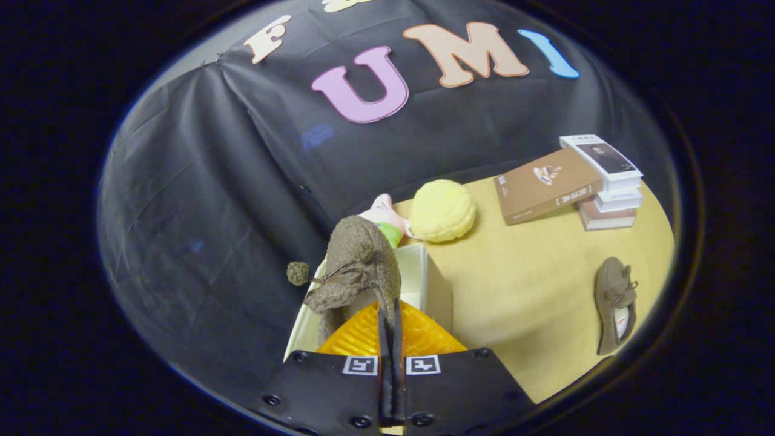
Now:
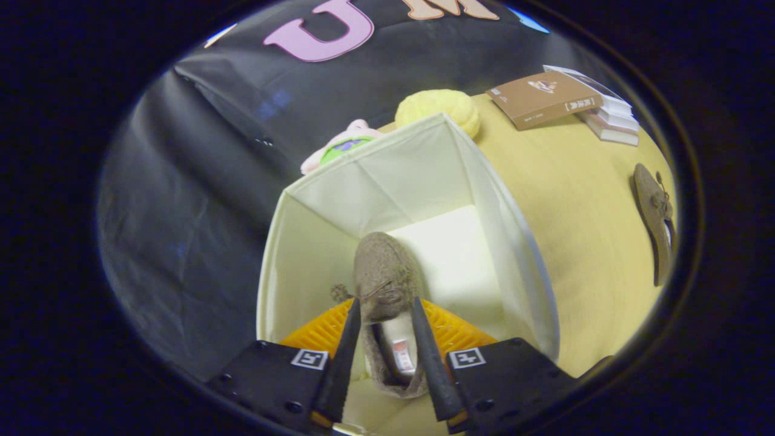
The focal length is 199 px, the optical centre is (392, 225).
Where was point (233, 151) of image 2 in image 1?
[277, 192]
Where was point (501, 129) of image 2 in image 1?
[494, 221]
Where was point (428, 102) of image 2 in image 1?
[434, 201]
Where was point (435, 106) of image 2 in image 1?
[437, 207]
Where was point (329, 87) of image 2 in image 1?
[367, 155]
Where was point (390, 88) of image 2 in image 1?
[417, 164]
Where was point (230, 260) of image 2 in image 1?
[256, 281]
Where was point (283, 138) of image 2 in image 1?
[322, 191]
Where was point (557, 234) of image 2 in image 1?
[506, 315]
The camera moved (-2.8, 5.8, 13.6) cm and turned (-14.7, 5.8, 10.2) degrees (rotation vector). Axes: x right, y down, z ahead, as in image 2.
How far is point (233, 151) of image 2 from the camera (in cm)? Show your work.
Match in image 1: (277, 192)
Lens distortion: too large to triangulate
Depth ~ 47.3 cm
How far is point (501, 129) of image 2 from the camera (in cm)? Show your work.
Match in image 1: (494, 221)
Lens distortion: too large to triangulate
Depth ~ 31.3 cm
